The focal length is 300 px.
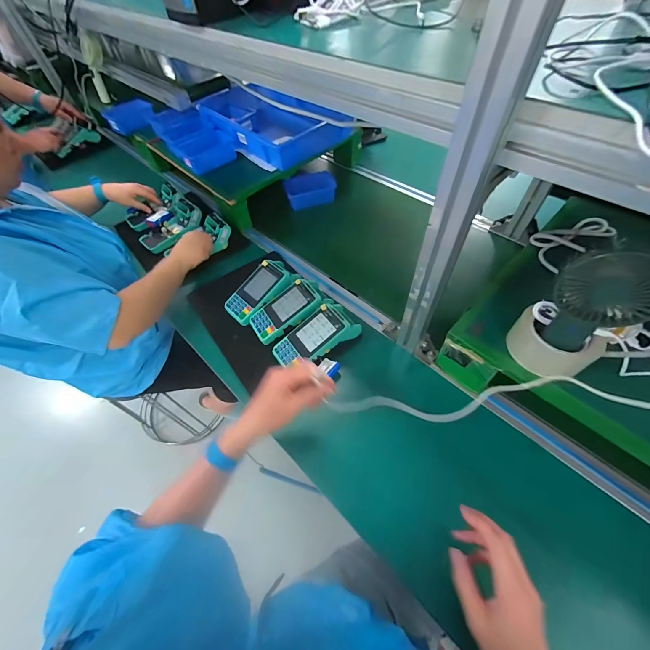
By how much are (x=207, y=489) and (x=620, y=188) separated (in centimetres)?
58.6

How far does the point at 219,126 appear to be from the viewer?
0.889 meters

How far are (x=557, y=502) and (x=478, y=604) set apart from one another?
0.985 ft

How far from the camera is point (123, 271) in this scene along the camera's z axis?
2.208 feet

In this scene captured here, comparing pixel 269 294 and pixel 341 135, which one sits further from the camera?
pixel 341 135

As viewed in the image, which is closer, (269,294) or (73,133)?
(269,294)

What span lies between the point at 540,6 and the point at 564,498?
2.097 ft

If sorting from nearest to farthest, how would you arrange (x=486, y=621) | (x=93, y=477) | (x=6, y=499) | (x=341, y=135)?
1. (x=486, y=621)
2. (x=341, y=135)
3. (x=6, y=499)
4. (x=93, y=477)

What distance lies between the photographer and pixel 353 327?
57.8 cm

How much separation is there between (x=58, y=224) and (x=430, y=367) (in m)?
0.783

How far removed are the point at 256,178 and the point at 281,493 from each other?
0.806 meters

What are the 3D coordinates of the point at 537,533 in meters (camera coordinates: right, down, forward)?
(0.380, 0.374, 0.530)

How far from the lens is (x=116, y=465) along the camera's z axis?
1446 millimetres

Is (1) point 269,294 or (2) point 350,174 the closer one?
(1) point 269,294

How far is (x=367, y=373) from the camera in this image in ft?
1.984

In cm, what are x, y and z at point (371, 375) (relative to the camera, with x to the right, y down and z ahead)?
(9.5, 10.4, 60.2)

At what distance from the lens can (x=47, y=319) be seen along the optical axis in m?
0.490

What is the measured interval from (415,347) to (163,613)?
492mm

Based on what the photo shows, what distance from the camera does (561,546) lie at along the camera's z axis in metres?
0.516

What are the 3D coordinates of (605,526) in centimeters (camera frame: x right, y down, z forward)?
(44.0, 31.7, 46.5)

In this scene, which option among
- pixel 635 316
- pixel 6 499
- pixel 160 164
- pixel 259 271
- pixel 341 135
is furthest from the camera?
pixel 6 499

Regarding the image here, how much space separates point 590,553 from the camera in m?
0.496

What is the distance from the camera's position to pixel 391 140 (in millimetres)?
1074
